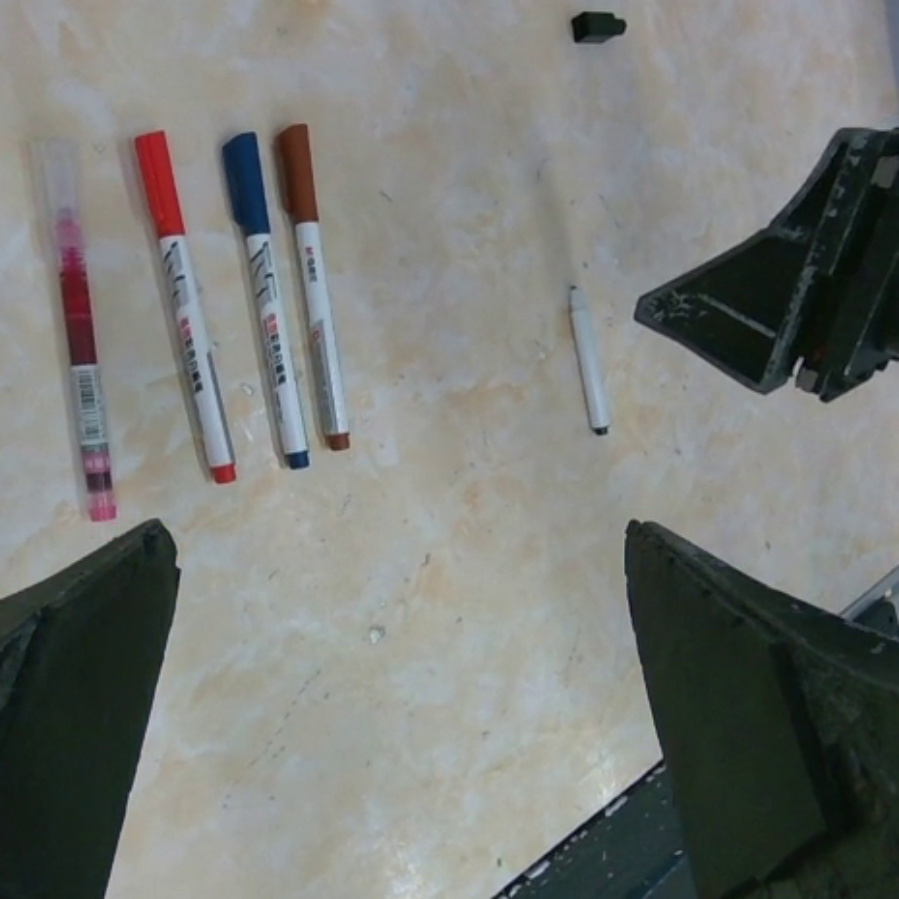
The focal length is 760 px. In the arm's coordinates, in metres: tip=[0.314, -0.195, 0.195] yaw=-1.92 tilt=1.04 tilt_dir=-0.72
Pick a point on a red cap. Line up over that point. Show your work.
Red cap: pixel (149, 145)
Spot straight below the gripper: (179, 518)
Offset right in the picture ≈ -0.018 m
Offset up in the picture ≈ 0.143 m
Picture right, in the arm's axes = (cos(yaw), sin(yaw)) = (cos(-1.92), sin(-1.92)) = (-0.342, -0.940)
Picture up, in the arm's axes = (-sin(yaw), cos(yaw)) = (0.940, -0.342)
Move = offset right × picture right + offset up × picture up = -0.018 × (-0.342, -0.940) + 0.143 × (0.940, -0.342) = (0.141, -0.032) m
New position = tip + move = (0.314, -0.195) + (0.141, -0.032) = (0.455, -0.227) m
Length of the move = √(0.141² + (-0.032)²) = 0.145 m
Lined up to begin with (within 0.02 m)? 0.145 ≥ 0.02, so no
